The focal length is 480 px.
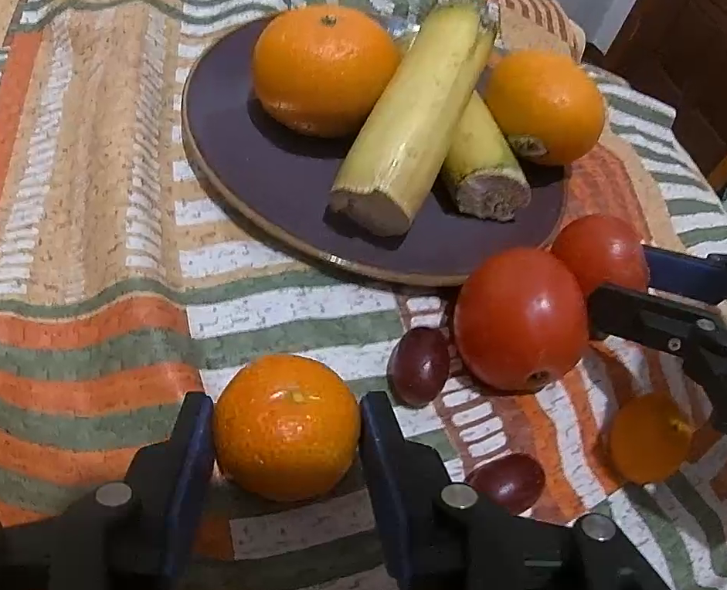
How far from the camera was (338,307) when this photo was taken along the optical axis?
16.7 centimetres

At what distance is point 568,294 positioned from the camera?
0.482ft

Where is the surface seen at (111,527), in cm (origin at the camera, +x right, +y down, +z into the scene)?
(-4.0, 3.9, 6.3)

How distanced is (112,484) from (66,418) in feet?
0.226

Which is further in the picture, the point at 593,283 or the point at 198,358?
the point at 593,283

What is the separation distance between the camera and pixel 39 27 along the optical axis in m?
0.203

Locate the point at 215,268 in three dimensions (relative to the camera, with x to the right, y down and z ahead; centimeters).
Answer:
(-5.2, -1.0, 16.4)

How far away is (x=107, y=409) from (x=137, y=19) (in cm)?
20.6

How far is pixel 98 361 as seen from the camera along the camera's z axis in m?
0.133

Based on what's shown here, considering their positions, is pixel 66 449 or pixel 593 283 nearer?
pixel 66 449

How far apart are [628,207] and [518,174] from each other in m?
0.110

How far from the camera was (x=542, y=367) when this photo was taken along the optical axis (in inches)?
5.74

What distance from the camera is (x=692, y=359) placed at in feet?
0.417

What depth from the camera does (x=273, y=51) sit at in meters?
0.177

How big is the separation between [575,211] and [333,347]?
153 mm

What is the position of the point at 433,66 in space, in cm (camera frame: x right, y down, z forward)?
(3.0, -9.0, 17.3)

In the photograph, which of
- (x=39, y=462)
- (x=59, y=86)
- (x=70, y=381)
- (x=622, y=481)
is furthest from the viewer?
(x=59, y=86)

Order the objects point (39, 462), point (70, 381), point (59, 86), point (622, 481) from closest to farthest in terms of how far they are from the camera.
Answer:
point (39, 462), point (70, 381), point (622, 481), point (59, 86)

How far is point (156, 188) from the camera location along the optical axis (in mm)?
169

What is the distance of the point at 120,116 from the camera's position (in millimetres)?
169

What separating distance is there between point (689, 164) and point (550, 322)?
36.2 cm

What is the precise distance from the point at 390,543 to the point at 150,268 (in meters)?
0.114

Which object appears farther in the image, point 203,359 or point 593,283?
point 593,283
